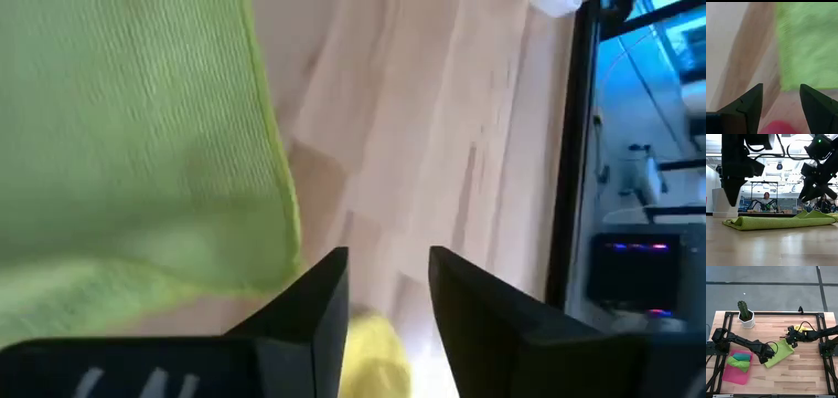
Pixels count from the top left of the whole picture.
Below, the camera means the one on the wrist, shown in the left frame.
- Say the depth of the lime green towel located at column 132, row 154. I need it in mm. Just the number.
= 133
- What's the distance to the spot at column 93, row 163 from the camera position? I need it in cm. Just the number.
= 12.6
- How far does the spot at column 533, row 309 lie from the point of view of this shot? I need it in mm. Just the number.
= 66
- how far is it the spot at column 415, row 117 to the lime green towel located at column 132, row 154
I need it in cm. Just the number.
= 16.1
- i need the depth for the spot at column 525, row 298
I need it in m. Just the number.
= 0.070
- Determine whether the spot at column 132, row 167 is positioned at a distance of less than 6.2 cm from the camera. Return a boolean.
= False
